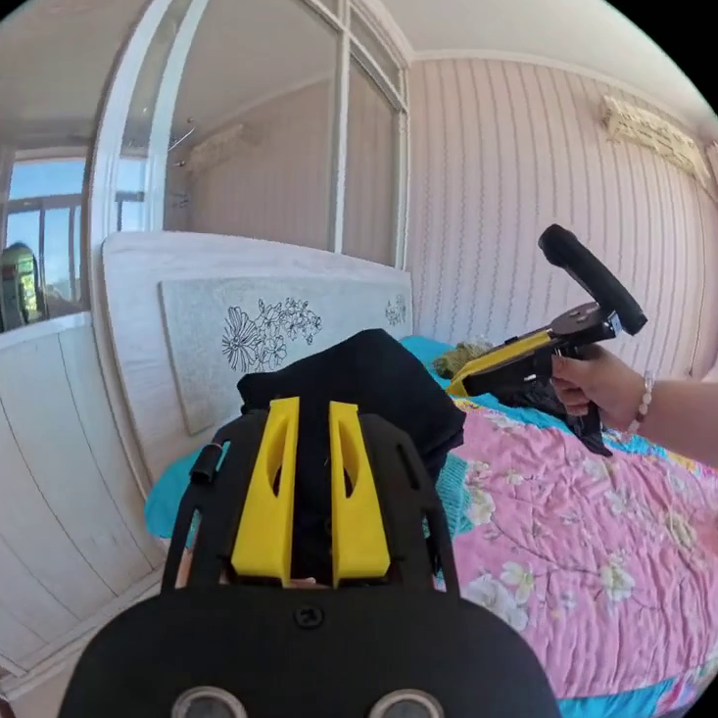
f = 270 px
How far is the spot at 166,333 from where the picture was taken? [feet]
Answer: approx. 1.7 ft
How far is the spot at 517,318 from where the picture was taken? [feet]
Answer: approx. 6.5 ft
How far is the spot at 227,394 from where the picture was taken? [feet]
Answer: approx. 2.2 ft
